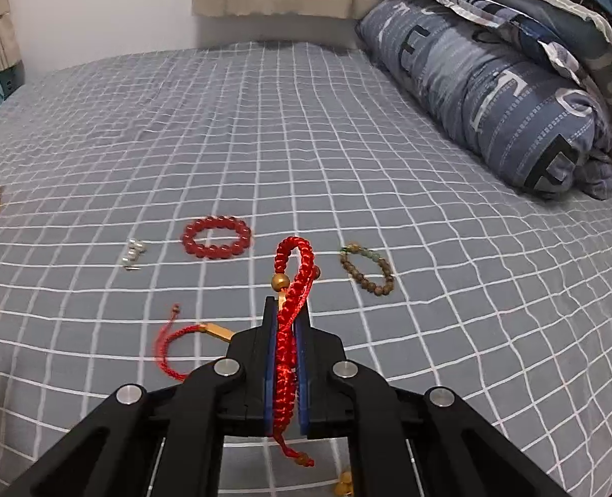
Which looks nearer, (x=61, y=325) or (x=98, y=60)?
(x=61, y=325)

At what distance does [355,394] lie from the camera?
0.067 m

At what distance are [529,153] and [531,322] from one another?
0.953 ft

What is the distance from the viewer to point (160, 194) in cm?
39.3

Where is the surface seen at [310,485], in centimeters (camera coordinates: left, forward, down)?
(-0.6, 17.3, 16.8)

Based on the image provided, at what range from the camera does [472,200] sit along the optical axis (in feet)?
1.379

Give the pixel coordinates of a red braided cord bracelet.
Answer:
(292, 301)

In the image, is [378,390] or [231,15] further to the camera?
[231,15]

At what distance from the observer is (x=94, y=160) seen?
455 mm

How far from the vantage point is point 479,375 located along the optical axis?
9.28 inches

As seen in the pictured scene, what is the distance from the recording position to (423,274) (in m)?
0.316

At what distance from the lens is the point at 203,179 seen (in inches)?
16.83

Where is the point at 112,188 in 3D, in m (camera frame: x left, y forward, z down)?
(0.291, 0.397, -0.088)

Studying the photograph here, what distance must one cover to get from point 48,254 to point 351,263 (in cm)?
36.3

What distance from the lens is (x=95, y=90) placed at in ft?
2.291

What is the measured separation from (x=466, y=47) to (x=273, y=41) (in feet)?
2.279

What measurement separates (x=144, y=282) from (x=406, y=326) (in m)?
0.257

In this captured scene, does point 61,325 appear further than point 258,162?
No
